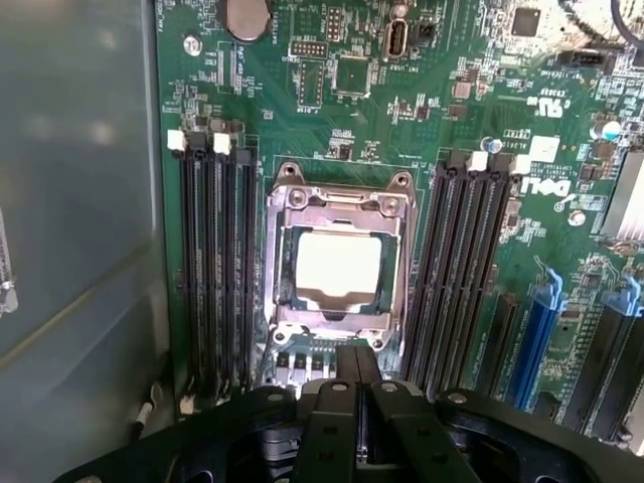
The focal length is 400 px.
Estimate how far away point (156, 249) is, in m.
0.200
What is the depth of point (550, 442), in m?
0.081
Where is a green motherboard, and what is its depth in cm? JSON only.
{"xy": [358, 93], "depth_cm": 18.2}
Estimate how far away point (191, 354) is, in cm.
22.8
